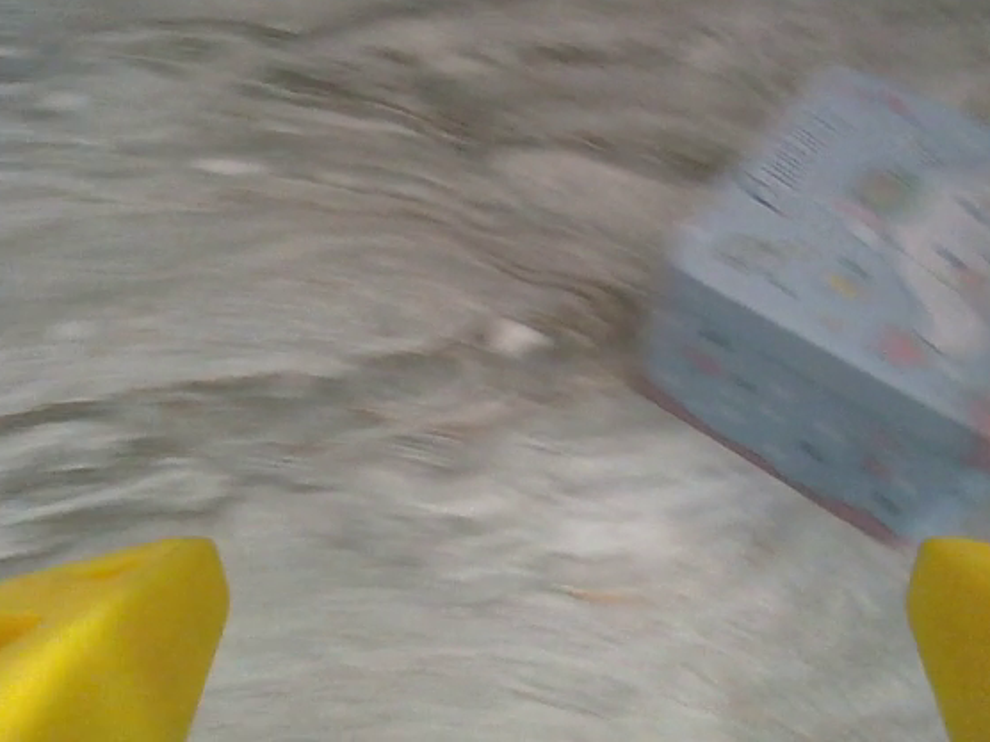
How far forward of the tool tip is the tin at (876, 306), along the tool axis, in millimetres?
Ignoring sideways offset, the tin at (876, 306) is ahead of the fingertips along the gripper's axis by 136 millimetres.
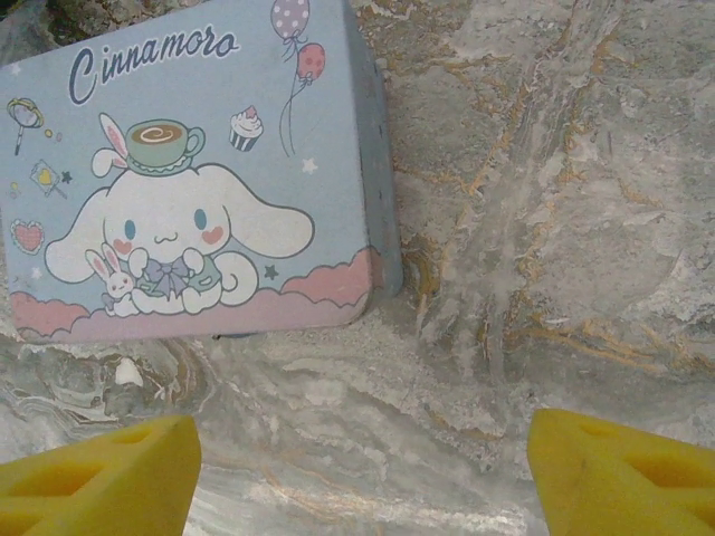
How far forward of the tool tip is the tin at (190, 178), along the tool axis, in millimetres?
Ignoring sideways offset, the tin at (190, 178) is ahead of the fingertips along the gripper's axis by 101 millimetres.
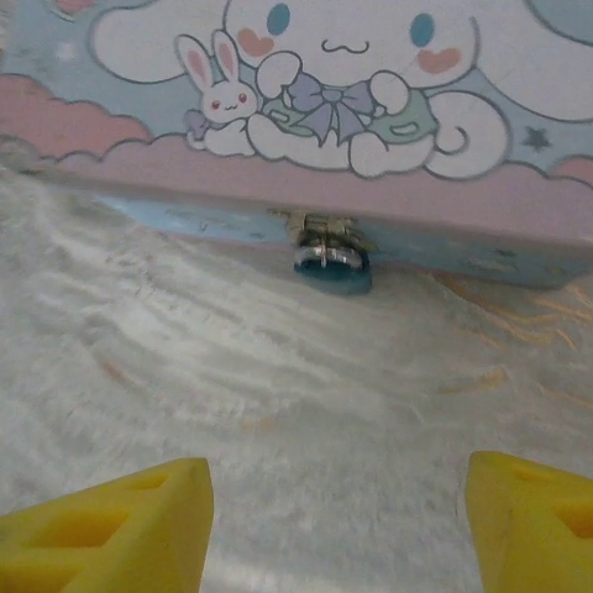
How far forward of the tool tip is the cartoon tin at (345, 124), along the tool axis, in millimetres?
Ignoring sideways offset, the cartoon tin at (345, 124) is ahead of the fingertips along the gripper's axis by 48 millimetres.
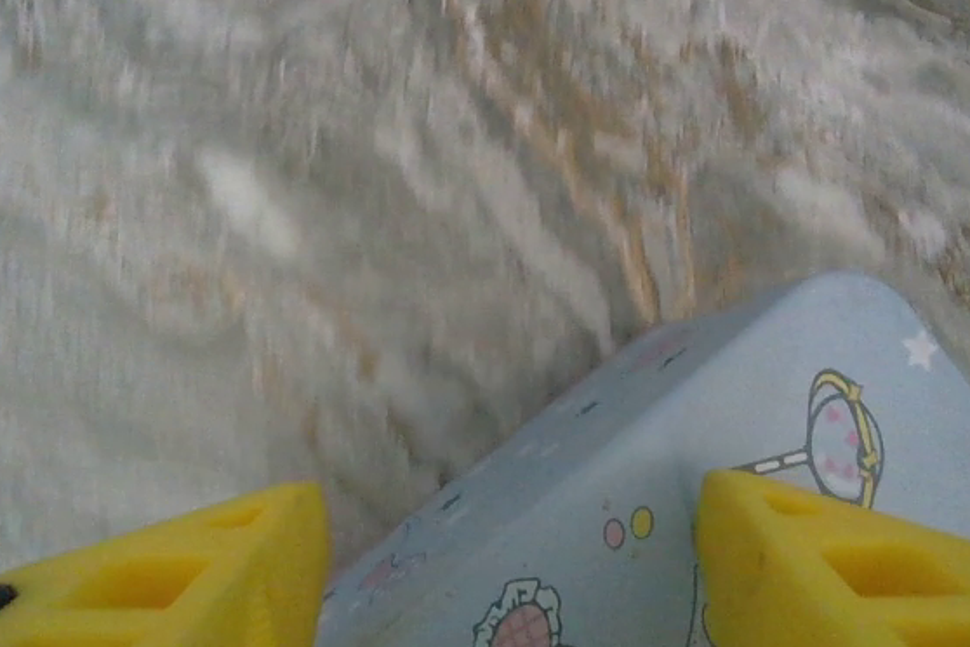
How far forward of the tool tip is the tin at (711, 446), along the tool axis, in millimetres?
Ignoring sideways offset, the tin at (711, 446) is ahead of the fingertips along the gripper's axis by 10 millimetres.
